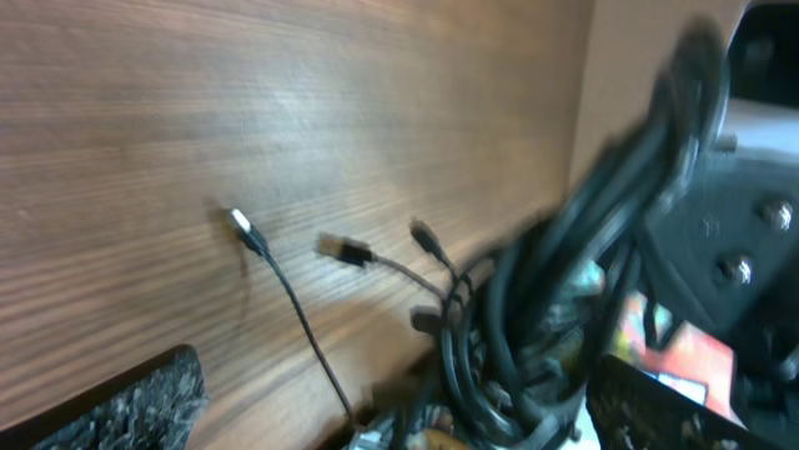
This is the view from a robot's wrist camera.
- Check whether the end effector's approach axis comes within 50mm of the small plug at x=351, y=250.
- no
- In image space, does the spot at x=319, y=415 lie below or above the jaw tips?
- below
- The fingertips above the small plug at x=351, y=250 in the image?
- no
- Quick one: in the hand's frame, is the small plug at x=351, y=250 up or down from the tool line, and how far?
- down 93mm
